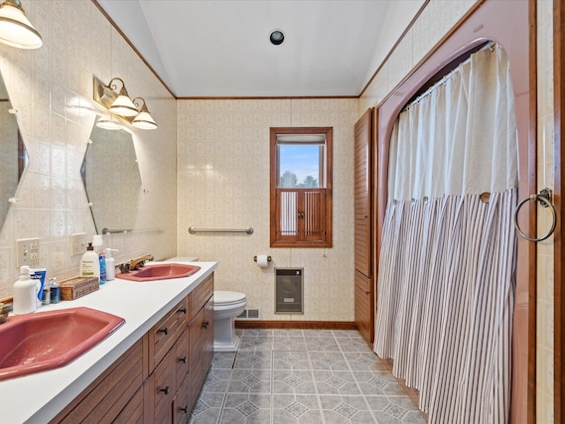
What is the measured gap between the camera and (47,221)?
119cm

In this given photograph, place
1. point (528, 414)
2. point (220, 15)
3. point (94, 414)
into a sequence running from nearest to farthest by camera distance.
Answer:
point (94, 414)
point (528, 414)
point (220, 15)

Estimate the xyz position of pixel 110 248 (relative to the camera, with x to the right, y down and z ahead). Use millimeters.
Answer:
(-1041, 221, 1640)

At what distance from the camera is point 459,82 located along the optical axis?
1.43 meters

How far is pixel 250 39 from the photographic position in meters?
2.45

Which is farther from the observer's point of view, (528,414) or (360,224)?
(360,224)

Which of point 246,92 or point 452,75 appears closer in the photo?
point 452,75

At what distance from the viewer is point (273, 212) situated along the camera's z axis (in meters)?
2.93

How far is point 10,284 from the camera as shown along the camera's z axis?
1.02 m

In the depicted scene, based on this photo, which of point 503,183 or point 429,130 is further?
point 429,130

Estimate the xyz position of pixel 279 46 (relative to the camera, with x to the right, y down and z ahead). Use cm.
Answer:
(-3, -149, 251)

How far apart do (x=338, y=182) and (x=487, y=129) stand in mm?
1701

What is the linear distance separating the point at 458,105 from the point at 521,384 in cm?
118

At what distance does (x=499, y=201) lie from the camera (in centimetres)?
115

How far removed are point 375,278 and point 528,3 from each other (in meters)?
1.92

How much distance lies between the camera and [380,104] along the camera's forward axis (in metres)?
2.33

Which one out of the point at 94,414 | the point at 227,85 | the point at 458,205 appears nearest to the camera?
the point at 94,414

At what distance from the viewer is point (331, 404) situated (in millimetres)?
1771

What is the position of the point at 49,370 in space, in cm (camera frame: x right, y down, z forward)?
(-54, 37, 62)

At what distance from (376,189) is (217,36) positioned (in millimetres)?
1903

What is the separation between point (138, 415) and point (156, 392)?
0.51 feet

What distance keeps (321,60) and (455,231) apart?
2011mm

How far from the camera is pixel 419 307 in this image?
1658 millimetres
